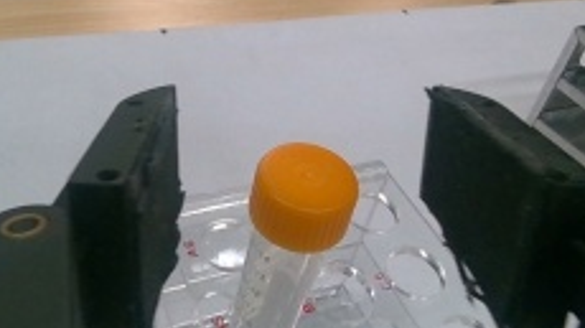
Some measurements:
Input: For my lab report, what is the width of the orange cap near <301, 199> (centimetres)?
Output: The real width of the orange cap near <301, 199> is roughly 2cm.
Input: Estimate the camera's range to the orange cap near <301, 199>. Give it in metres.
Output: Looking through the camera, the orange cap near <301, 199> is about 0.10m away.
